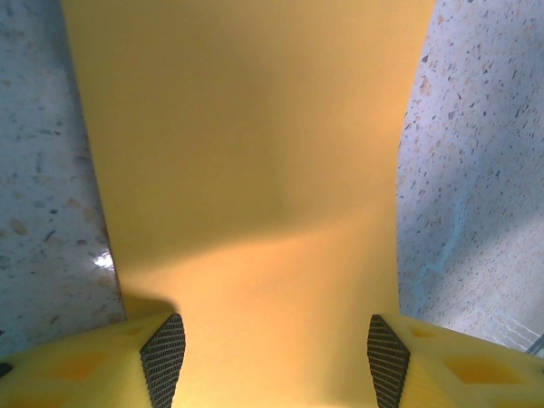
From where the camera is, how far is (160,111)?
0.228 feet

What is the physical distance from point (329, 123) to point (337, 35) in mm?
22

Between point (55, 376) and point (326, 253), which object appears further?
point (326, 253)

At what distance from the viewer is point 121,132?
67 millimetres

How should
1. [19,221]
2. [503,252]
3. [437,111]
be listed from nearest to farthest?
[19,221] < [437,111] < [503,252]

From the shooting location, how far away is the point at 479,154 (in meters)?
0.163

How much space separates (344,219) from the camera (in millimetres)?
116

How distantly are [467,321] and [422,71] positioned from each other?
0.215m

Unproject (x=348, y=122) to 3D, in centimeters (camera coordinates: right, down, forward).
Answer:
(2.2, -2.4, 10.2)

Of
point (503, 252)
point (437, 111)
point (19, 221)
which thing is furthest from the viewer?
point (503, 252)

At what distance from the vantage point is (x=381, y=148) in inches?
4.55

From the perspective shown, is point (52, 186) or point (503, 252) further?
point (503, 252)

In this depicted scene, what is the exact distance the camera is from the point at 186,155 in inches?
3.01

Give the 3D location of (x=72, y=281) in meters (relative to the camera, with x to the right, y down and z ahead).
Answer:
(-0.041, 0.016, 0.072)

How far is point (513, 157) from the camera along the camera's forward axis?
0.188 m

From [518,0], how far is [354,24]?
0.291ft

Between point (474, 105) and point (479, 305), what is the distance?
177mm

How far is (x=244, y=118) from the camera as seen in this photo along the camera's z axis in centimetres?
8.1

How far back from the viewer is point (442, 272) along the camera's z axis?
0.626 feet

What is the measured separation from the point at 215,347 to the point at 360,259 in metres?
0.059

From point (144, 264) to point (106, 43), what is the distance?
0.046 metres

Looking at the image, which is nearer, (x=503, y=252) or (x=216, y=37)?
(x=216, y=37)

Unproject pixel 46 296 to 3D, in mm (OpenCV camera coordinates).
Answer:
(-45, 19, 70)
